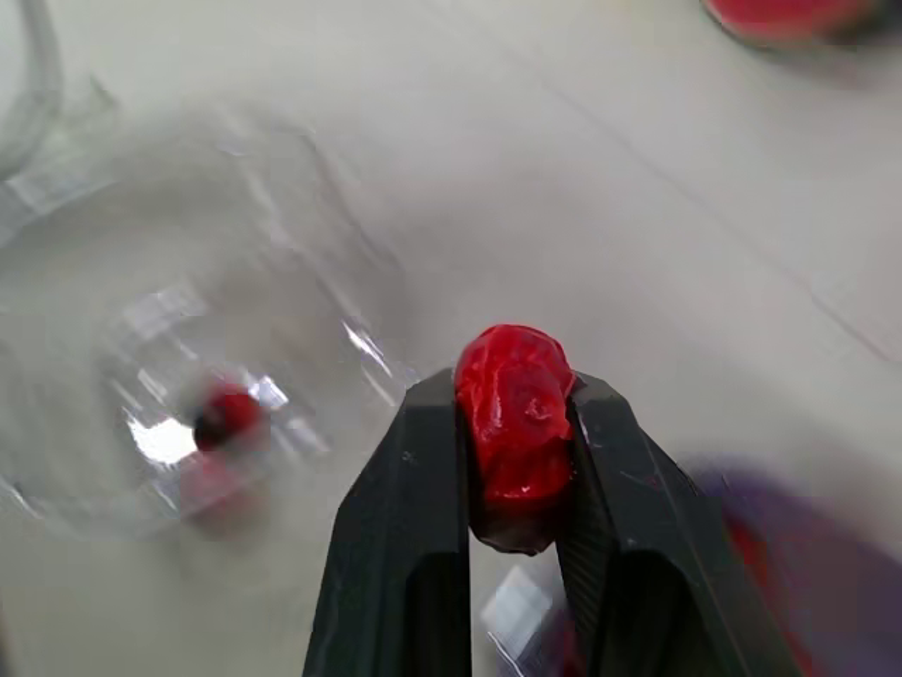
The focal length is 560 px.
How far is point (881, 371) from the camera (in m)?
0.261
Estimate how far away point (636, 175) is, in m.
0.325
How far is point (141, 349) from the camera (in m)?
0.278
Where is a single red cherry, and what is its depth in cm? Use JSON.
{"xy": [517, 413], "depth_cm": 7.2}
